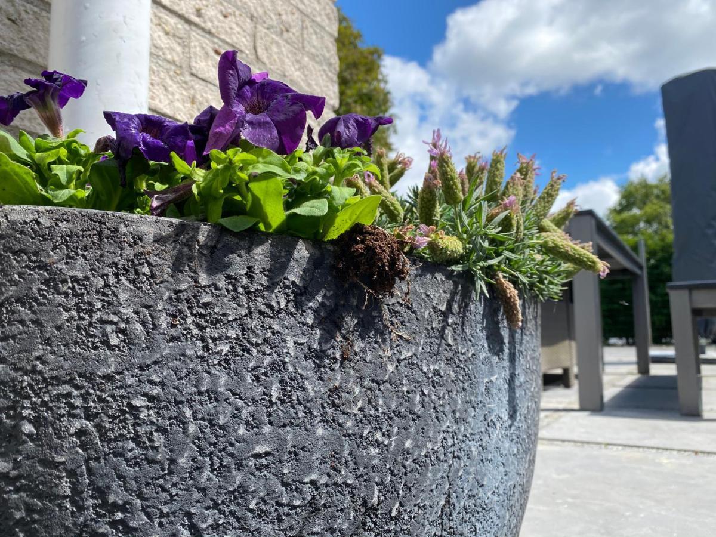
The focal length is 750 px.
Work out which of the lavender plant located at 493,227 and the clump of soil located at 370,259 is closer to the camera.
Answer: The clump of soil, I think.
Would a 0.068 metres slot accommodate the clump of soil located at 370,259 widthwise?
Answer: Yes.
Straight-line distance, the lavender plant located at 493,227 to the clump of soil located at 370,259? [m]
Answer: I get 0.125 metres.
